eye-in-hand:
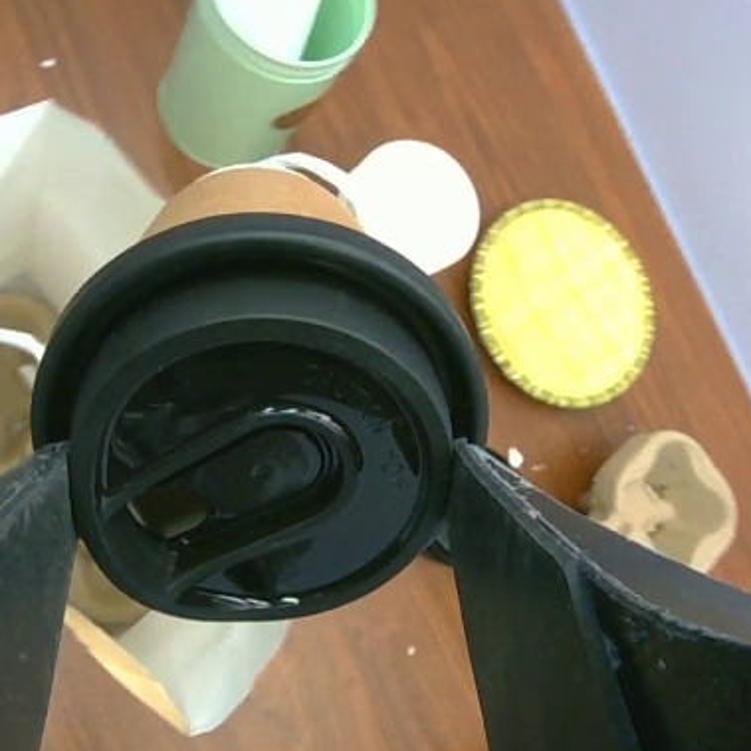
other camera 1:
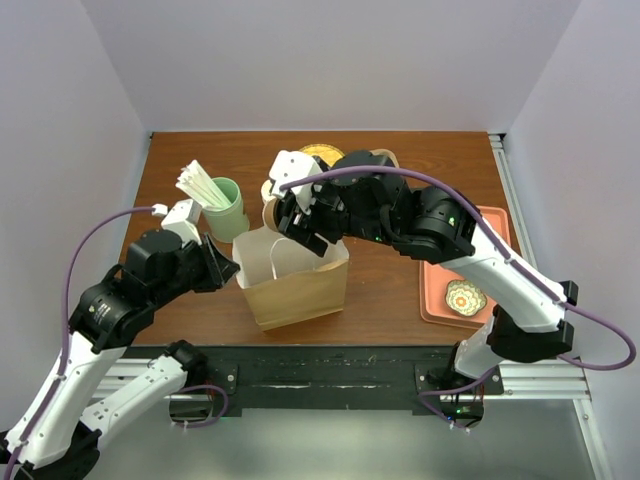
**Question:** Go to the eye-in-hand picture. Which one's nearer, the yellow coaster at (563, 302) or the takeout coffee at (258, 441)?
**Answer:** The takeout coffee

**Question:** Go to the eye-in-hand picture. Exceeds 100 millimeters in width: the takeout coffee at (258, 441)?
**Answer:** No

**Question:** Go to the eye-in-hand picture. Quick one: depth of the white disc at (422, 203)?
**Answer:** 511 millimeters

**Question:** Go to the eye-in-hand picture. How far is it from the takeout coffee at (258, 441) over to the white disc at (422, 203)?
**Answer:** 403 millimeters

